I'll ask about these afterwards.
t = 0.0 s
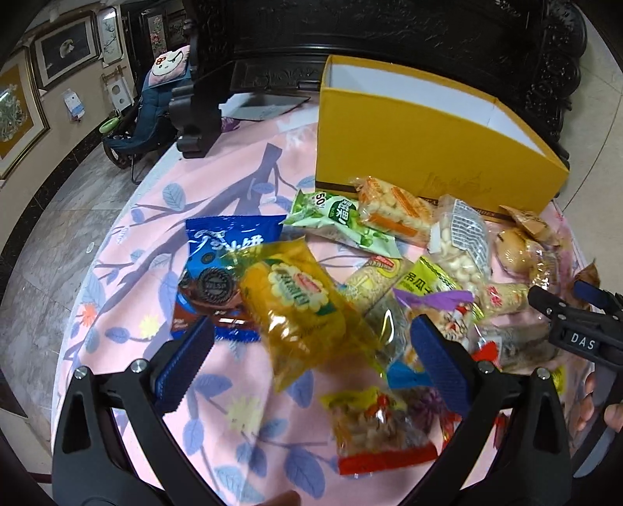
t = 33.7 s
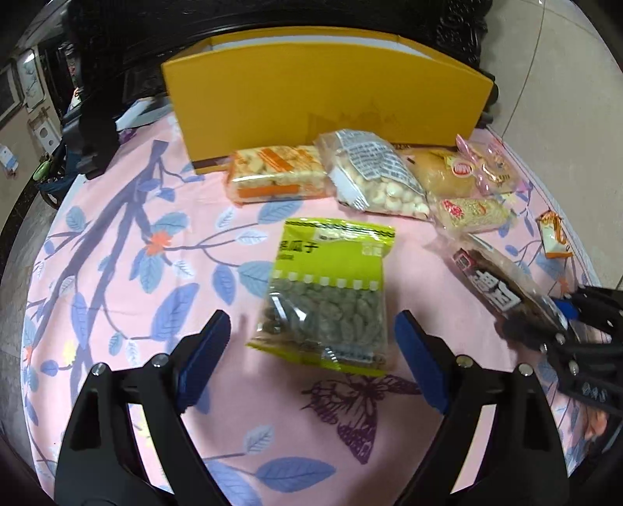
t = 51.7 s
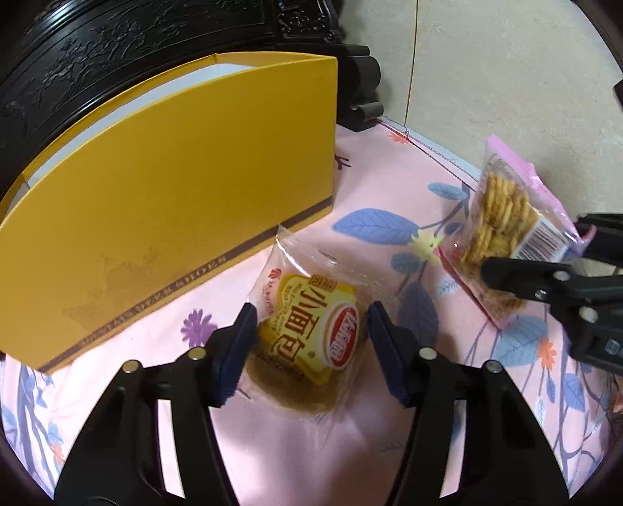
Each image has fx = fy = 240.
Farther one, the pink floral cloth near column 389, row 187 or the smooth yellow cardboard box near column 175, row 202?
the pink floral cloth
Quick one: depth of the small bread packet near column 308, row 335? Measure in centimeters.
approximately 9.5 centimetres
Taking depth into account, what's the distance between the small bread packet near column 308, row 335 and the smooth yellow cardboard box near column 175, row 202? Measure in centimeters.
approximately 8.7 centimetres
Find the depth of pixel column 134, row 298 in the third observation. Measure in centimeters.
approximately 11.9 centimetres
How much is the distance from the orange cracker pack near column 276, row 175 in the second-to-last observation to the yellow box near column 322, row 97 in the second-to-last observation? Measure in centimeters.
approximately 7.9 centimetres
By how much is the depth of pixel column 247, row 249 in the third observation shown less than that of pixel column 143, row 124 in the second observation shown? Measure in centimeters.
14.8 centimetres
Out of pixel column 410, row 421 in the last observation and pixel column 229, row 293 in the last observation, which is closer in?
pixel column 410, row 421 in the last observation
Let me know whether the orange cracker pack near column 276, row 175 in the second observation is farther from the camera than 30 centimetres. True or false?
false
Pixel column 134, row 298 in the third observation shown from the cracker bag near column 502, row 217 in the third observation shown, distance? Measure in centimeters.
approximately 21.2 centimetres
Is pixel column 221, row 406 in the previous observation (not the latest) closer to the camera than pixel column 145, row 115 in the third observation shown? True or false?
false
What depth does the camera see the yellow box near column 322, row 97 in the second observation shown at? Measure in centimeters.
approximately 17.2 centimetres
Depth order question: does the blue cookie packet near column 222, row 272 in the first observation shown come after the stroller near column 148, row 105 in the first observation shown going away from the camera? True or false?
false
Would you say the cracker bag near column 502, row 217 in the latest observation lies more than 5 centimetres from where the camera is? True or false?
true
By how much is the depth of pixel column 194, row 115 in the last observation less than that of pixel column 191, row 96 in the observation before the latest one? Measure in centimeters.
6.7 centimetres
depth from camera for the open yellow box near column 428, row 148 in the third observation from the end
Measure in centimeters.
approximately 18.9 centimetres
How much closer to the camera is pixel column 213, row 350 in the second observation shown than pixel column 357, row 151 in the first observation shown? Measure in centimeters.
11.7 centimetres
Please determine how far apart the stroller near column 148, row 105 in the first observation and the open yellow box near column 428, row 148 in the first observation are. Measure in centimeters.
approximately 203.4 centimetres
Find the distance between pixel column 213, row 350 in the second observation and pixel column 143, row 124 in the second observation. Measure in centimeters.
approximately 42.8 centimetres
